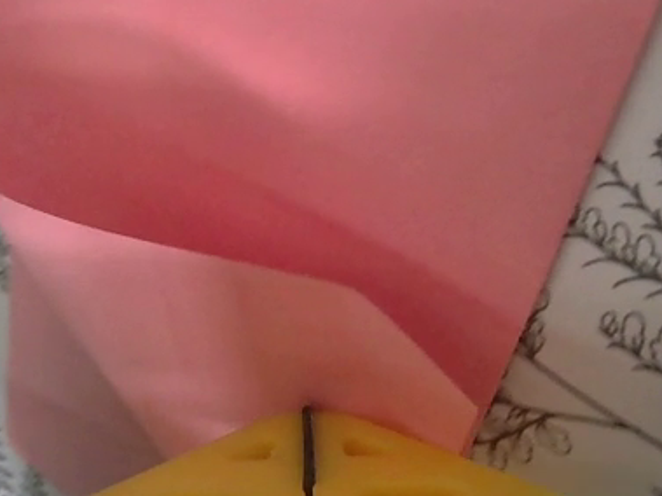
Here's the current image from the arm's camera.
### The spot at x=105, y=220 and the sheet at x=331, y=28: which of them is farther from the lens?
The spot at x=105, y=220

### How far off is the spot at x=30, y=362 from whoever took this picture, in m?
0.143 meters

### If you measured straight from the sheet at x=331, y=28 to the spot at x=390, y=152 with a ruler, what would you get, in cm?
1.6 centimeters

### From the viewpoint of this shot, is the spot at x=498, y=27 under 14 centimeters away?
Yes

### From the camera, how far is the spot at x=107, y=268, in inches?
4.4 inches

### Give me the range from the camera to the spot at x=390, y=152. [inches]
3.1 inches

